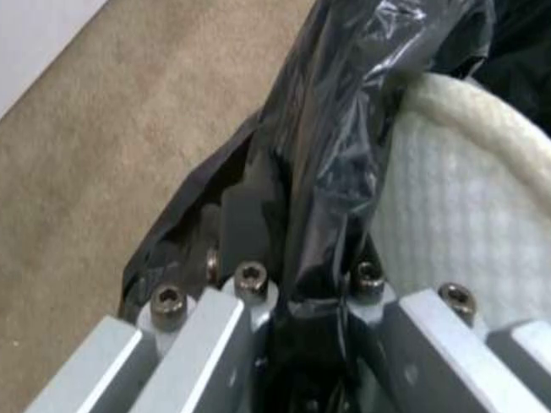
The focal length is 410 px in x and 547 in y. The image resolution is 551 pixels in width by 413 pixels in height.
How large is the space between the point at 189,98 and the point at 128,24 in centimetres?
14.2

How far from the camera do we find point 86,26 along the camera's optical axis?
62.7 centimetres

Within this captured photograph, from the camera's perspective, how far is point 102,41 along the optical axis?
2.071 feet

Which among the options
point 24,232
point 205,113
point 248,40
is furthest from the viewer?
point 248,40

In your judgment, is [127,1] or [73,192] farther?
[127,1]

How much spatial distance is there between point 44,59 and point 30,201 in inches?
5.99

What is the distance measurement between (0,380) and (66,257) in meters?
0.12

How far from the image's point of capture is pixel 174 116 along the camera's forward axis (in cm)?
63.9

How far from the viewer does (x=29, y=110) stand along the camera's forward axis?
0.54 meters

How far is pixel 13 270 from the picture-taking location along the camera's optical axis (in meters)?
0.47

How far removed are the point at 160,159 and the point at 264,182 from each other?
1.693 ft

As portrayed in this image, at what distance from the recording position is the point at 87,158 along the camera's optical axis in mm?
554

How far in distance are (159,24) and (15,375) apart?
0.46 m

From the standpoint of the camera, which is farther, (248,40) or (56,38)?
(248,40)

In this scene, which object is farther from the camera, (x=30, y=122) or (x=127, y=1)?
(x=127, y=1)

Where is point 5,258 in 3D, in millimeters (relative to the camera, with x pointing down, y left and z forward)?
(47, 317, 466)

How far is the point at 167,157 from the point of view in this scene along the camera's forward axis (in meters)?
0.61

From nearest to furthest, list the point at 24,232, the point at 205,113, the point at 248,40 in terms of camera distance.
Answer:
the point at 24,232 < the point at 205,113 < the point at 248,40

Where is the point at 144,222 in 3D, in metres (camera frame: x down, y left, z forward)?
(0.016, 0.179, 0.553)

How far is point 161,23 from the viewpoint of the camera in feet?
2.28

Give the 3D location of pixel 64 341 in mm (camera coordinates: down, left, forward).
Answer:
(116, 241, 463)

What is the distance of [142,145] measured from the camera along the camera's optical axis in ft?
1.96

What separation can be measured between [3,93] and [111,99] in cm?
14.9
